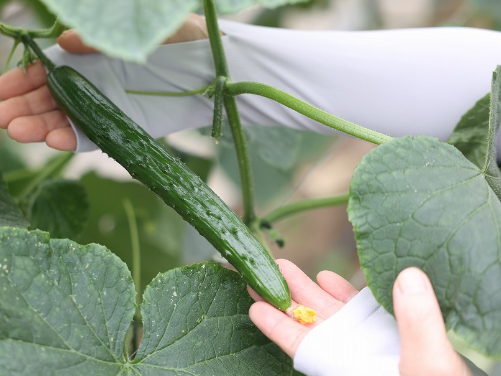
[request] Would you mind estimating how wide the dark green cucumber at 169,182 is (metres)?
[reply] 0.027 m
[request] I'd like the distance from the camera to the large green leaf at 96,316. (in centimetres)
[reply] 50.9 cm
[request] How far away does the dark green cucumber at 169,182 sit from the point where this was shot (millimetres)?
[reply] 590 mm
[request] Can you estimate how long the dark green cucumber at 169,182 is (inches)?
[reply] 9.0 in
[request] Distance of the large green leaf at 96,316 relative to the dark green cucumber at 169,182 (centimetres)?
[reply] 12.0 cm
